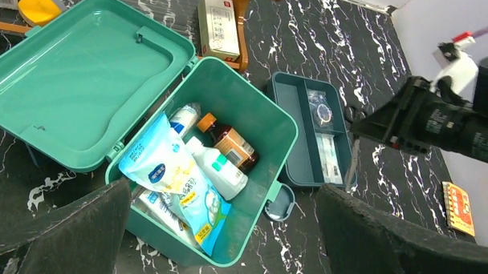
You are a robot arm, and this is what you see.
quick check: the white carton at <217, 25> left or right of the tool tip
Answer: Left
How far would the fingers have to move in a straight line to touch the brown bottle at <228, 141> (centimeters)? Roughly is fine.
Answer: 30 cm
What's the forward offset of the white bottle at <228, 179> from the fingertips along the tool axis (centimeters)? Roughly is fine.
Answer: 16 cm
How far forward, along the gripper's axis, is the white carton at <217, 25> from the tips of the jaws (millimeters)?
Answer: 418 mm
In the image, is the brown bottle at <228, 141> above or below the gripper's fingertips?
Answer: Above
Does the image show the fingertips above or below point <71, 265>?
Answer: Above
